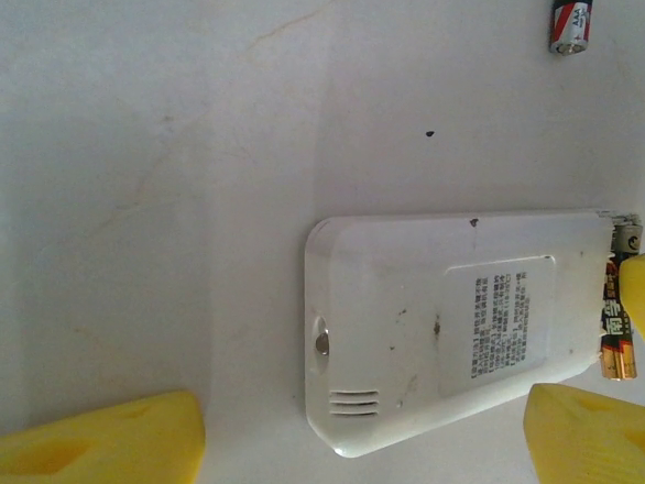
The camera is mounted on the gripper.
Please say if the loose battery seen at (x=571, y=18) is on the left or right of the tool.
Easy: right.
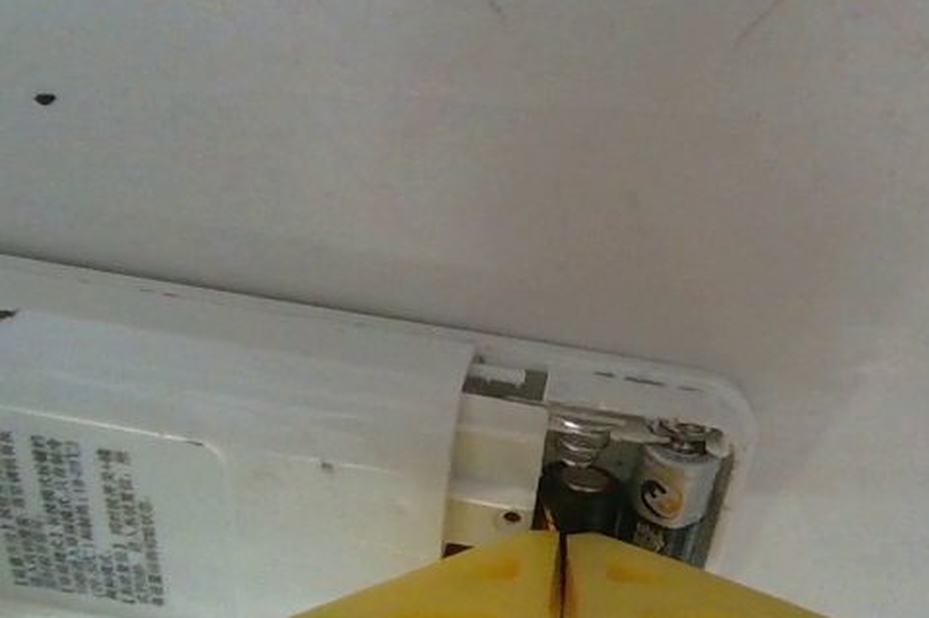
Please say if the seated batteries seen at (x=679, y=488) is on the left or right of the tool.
Easy: right.
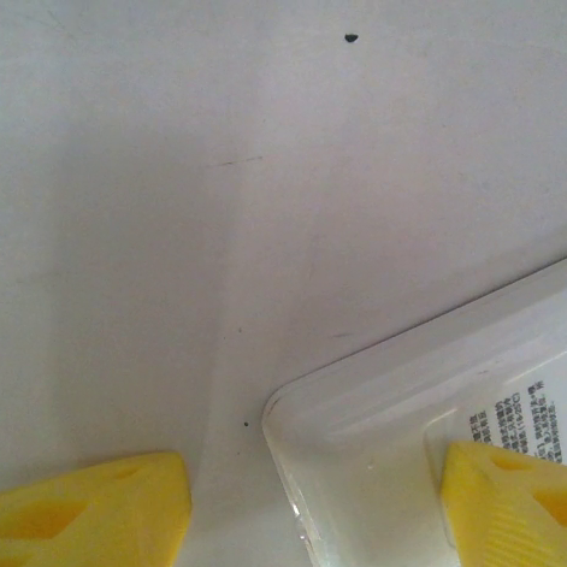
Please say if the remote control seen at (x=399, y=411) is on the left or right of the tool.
Easy: right.
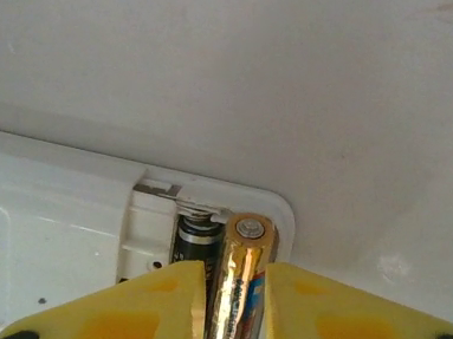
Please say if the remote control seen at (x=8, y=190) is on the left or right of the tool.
Easy: left.
